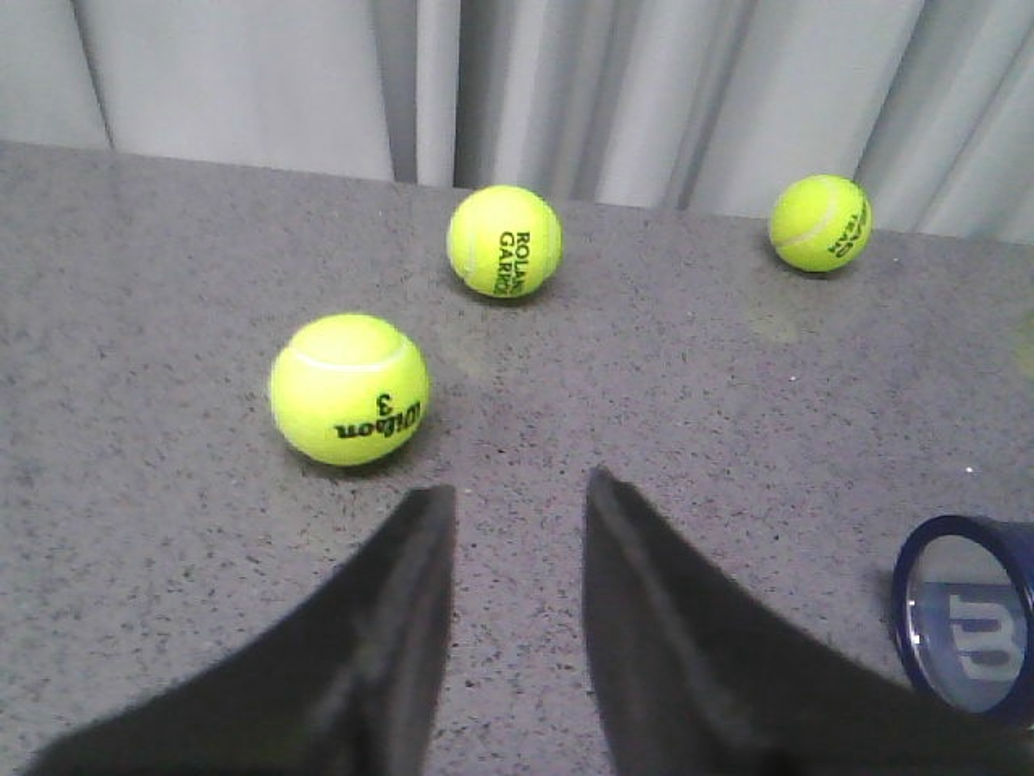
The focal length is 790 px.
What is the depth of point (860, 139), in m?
0.60
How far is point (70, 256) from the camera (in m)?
0.47
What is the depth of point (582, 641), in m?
0.31
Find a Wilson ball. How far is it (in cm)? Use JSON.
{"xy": [351, 390], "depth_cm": 32.7}
